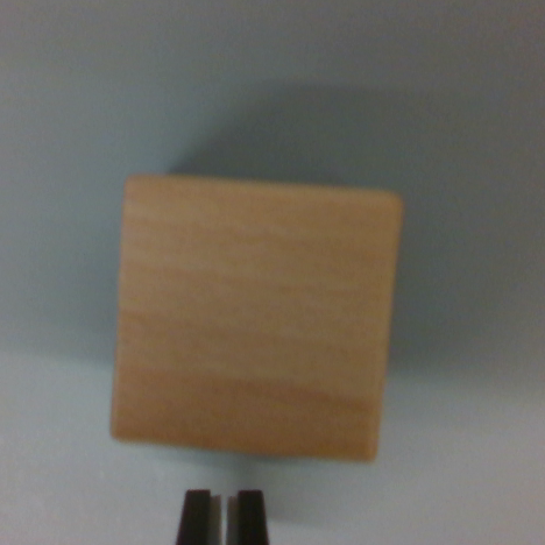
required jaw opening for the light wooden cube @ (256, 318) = 4.4 cm.
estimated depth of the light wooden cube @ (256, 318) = 11.4 cm.
